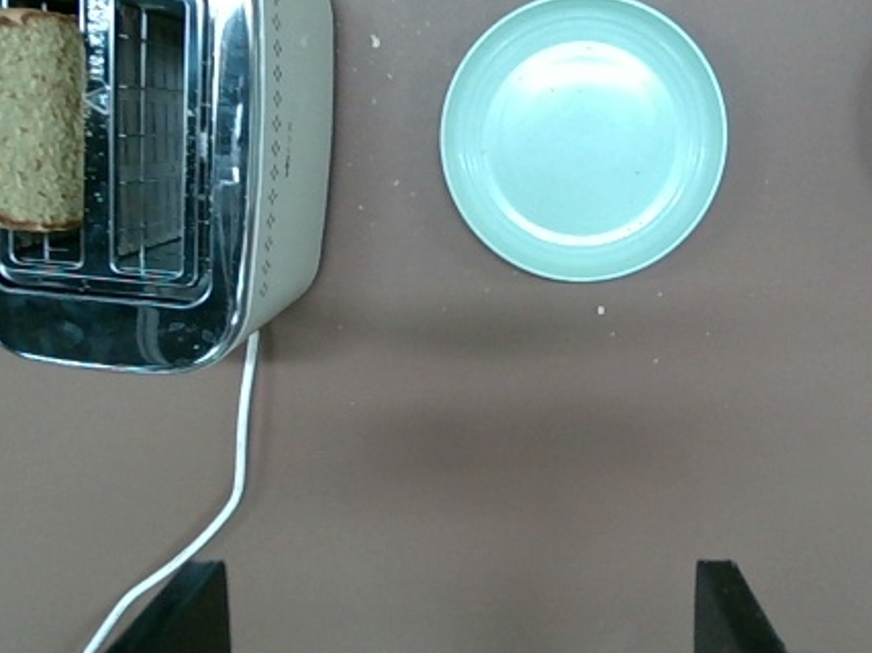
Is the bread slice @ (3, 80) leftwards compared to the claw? Yes.
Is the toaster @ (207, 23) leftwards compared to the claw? Yes.
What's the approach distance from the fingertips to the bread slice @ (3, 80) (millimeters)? Roughly 209 mm.
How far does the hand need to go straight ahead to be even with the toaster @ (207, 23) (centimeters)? Roughly 23.6 cm.
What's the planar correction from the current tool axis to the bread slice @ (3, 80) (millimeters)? Left by 226 mm, then up by 136 mm.
